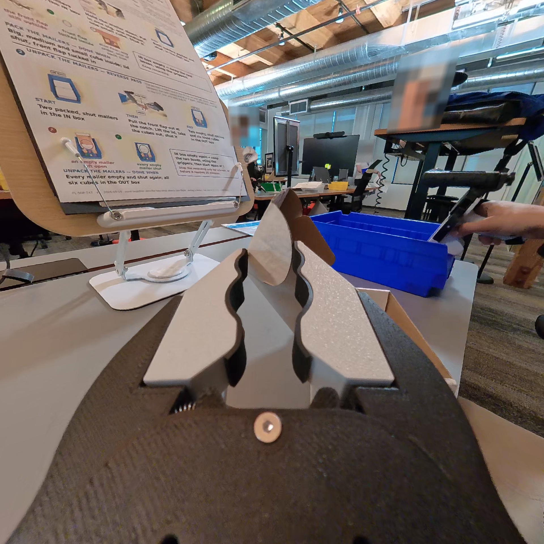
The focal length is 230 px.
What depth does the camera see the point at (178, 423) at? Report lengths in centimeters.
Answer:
5
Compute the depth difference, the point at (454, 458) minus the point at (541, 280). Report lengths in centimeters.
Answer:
-232
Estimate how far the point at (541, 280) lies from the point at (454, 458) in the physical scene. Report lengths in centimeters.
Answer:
360
